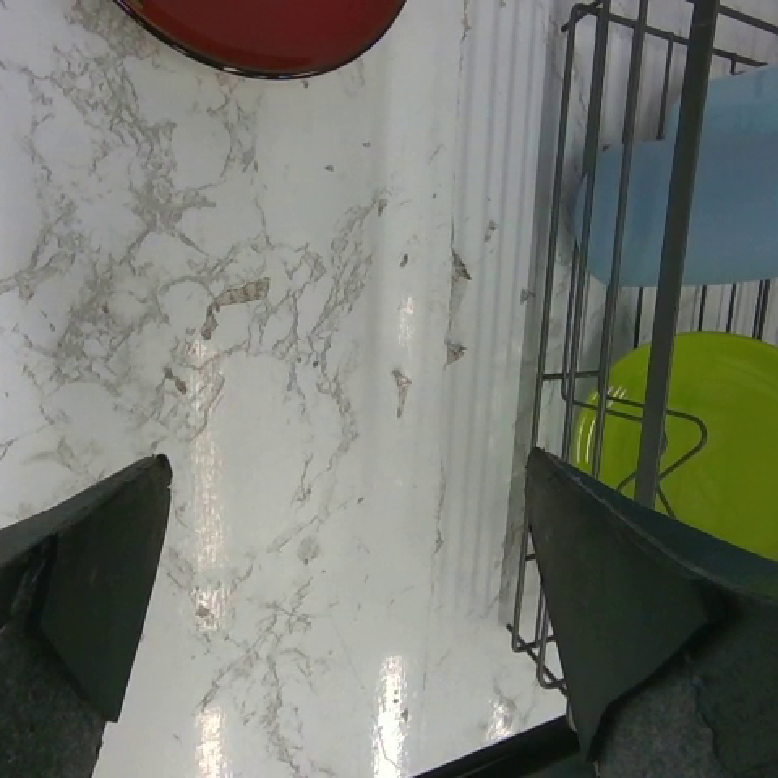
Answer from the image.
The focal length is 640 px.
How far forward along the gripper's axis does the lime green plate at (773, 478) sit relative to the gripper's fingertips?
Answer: About 0.080 metres.
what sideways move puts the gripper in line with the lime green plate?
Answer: Probably 0.206 metres right.
